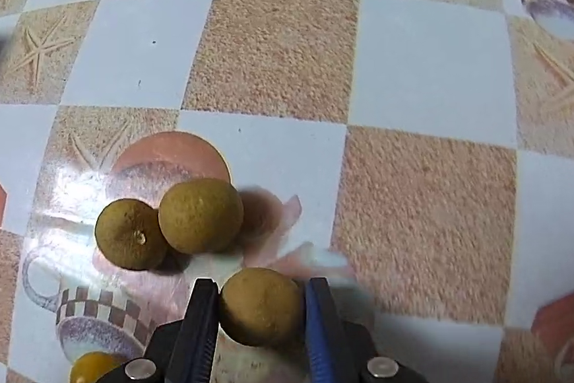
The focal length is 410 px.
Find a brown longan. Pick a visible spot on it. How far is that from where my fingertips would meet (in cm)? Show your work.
Where the fingertips would meet: pixel (262, 302), depth ≈ 12.9 cm
Brown longan: pixel (261, 305), depth ≈ 11.2 cm
Forward = object depth − fingertip depth = 11.2 − 12.9 = -1.7 cm
Right of the fingertips ≈ 0.0 cm
Down from the fingertips ≈ -0.4 cm
Total distance = √(forward² + right² + down²) = √((-1.7)² + 0.0² + (-0.4)²) = 1.7 cm
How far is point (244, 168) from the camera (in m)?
0.149
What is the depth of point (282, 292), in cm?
11.5
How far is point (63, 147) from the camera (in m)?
0.169
